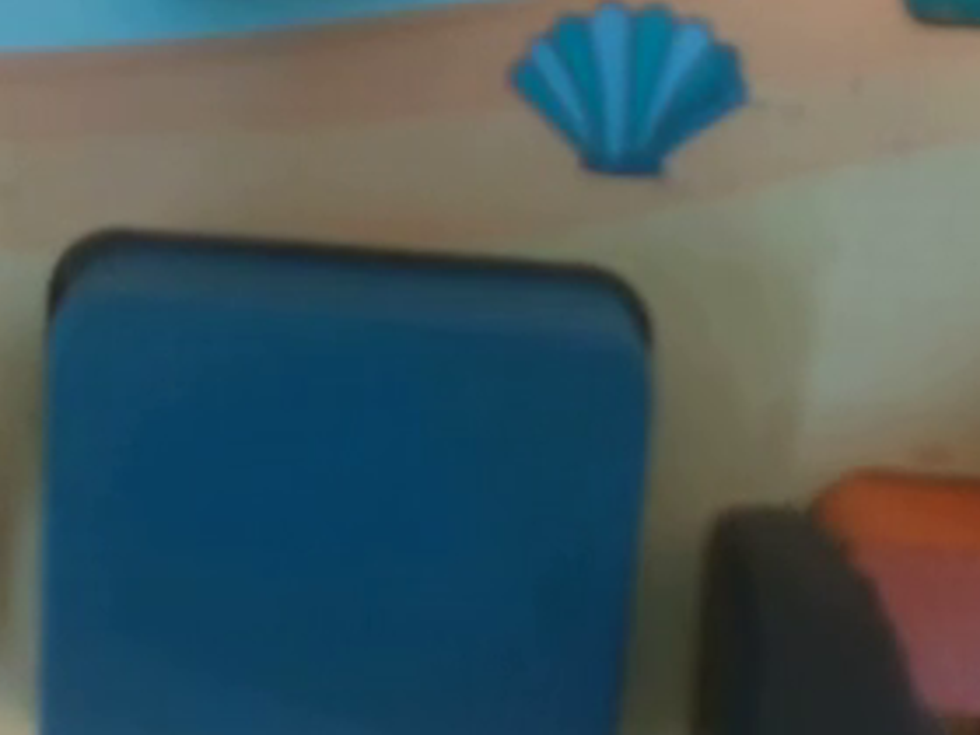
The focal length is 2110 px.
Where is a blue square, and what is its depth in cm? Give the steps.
Location: (351, 537)
Edges: (39, 521), (636, 568)
Size in the image = sqrt((636 - 39)^2 + (568 - 521)^2) = 599 px
Real size ≈ 3.3 cm
Distance = focal length * real size / size in the image = 2110 * 3.3 / 599 = 11.6 cm
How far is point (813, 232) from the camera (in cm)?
11.8
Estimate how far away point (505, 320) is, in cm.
11.5
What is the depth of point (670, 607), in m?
0.126
